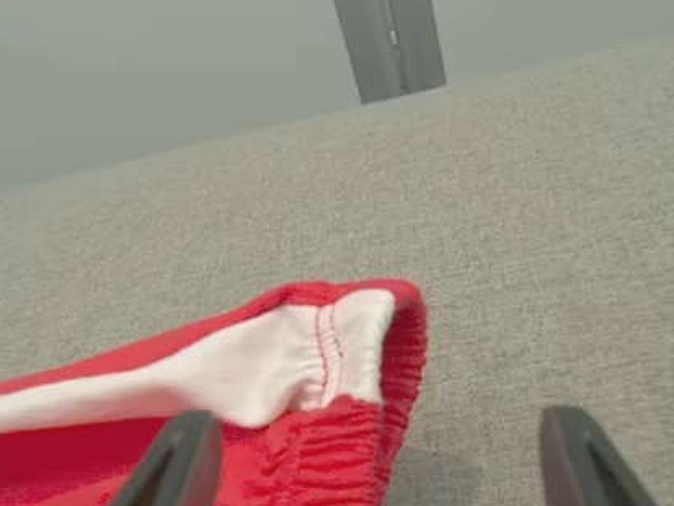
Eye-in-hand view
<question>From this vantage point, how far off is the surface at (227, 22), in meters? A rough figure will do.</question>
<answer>~0.67 m</answer>
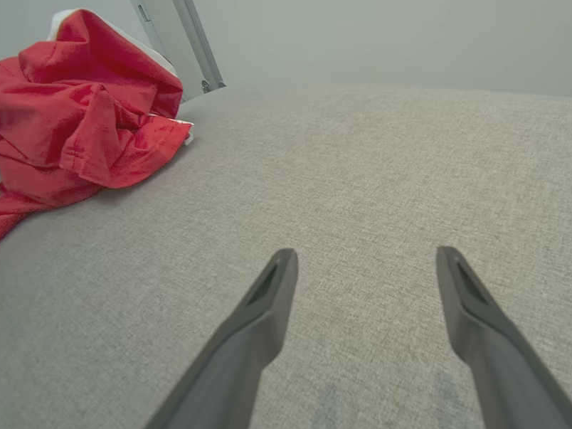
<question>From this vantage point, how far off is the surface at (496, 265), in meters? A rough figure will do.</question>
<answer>~0.16 m</answer>
